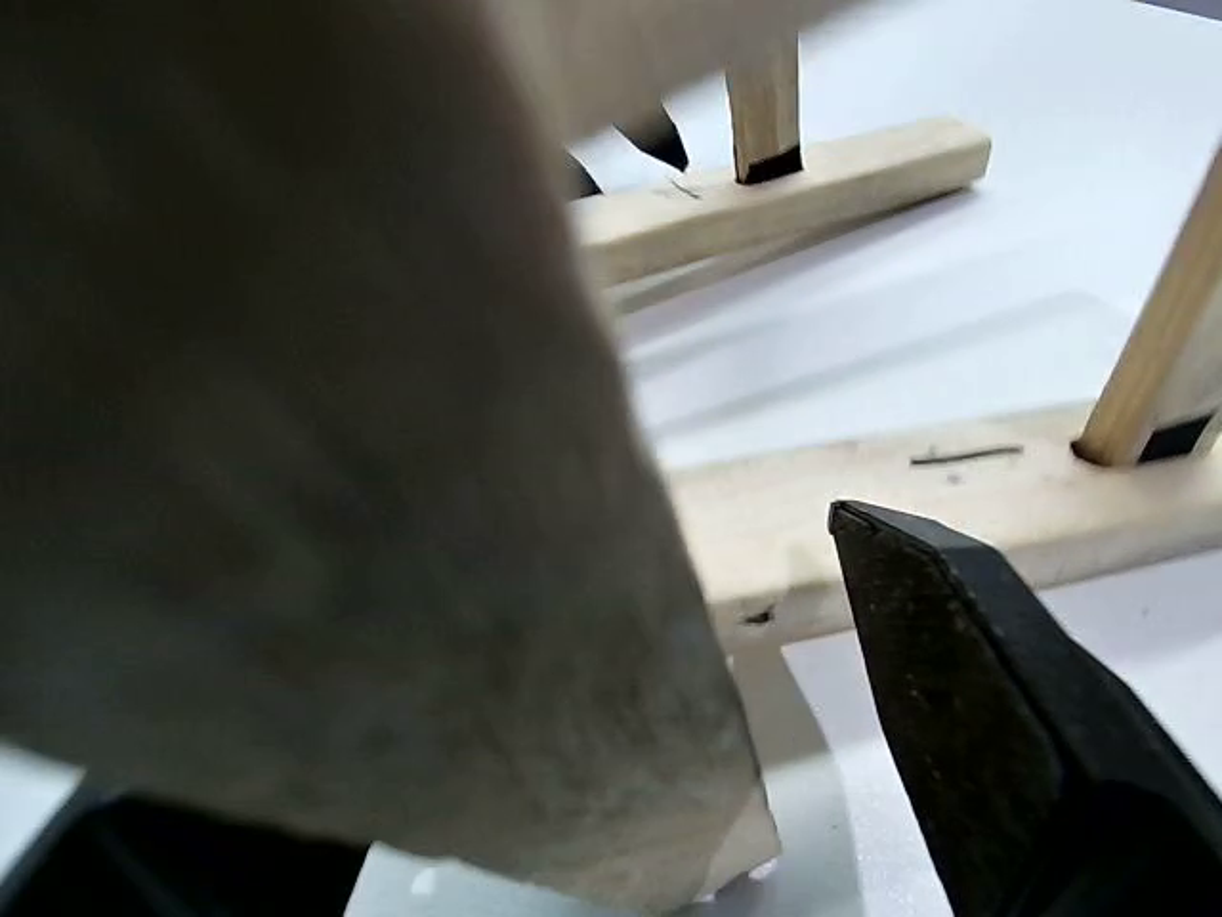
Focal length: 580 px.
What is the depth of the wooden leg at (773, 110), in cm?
24.6
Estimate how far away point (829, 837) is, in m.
0.11
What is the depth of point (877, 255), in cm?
24.8
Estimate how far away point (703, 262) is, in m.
0.27
